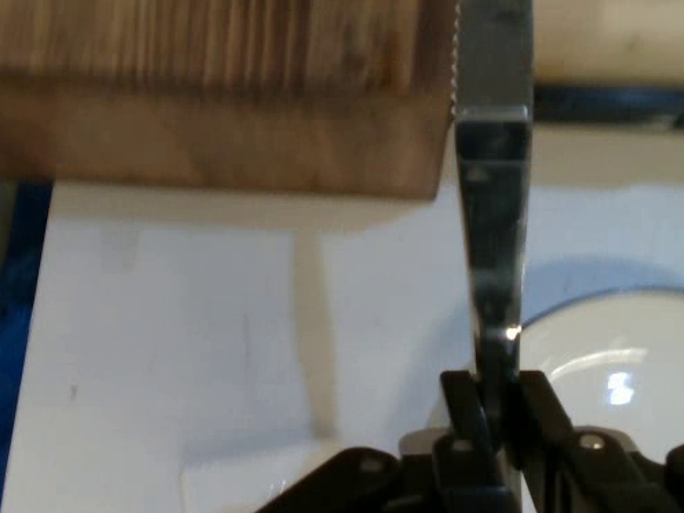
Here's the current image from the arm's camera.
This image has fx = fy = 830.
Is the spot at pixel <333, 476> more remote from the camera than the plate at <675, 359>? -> no
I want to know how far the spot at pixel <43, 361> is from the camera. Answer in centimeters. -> 39.4 centimeters
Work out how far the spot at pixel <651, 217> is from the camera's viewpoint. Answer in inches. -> 15.1 inches
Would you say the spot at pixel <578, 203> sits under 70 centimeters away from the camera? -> yes
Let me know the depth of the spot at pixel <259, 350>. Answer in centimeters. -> 38.8 centimeters
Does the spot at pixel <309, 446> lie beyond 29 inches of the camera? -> no
